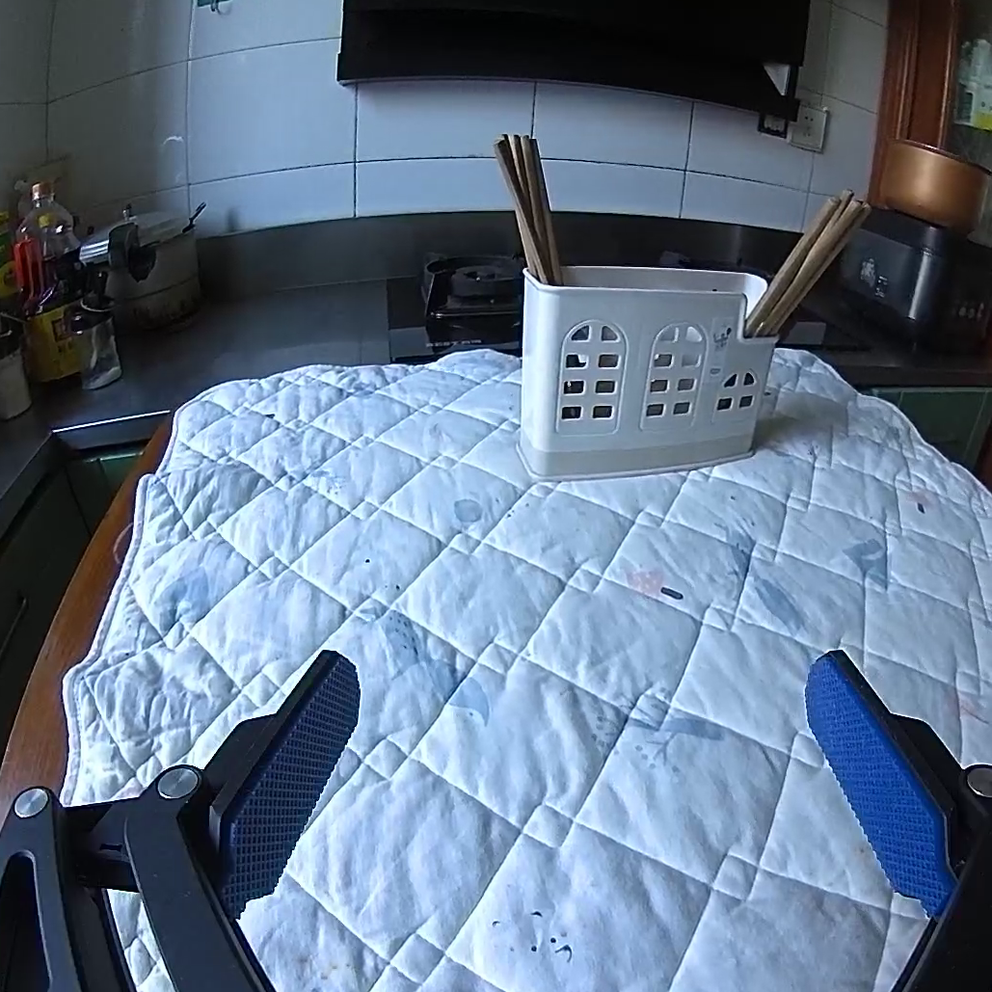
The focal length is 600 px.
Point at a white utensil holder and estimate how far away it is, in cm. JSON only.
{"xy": [642, 376], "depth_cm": 40.6}
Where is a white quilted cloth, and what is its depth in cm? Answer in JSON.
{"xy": [583, 872], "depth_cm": 19.7}
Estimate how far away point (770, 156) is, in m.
1.120
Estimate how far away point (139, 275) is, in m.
0.652
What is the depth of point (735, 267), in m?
1.058
